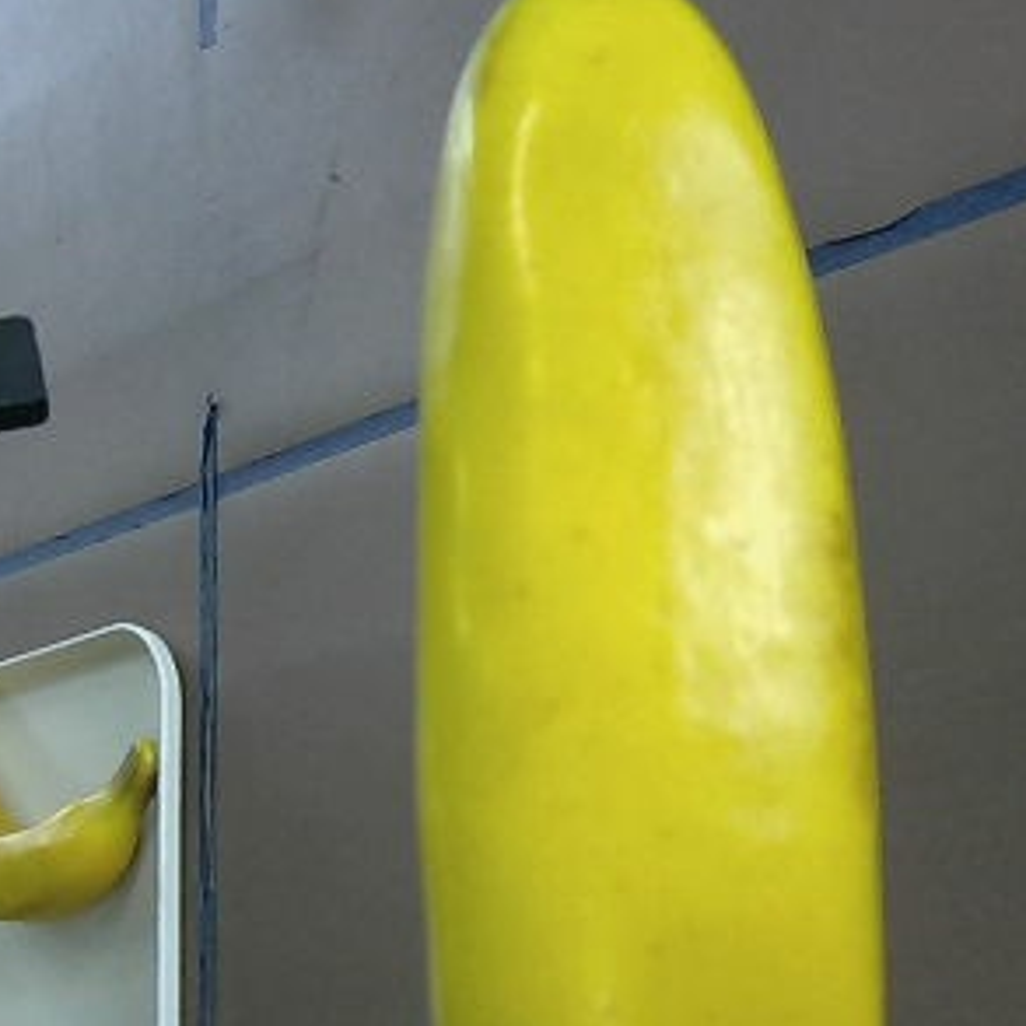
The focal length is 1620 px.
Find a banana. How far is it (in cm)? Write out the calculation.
Pixel: (649, 737)
Edges: (418, 672), (866, 657)
Size in pixels = sqrt((866 - 418)^2 + (672 - 657)^2) = 448 px
Real size ≈ 3.5 cm
Distance from the camera = focal length * real size / size in pixels = 1620 * 3.5 / 448 = 12.7 cm
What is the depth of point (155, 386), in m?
0.695
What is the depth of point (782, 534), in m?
0.122
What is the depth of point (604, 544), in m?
0.118
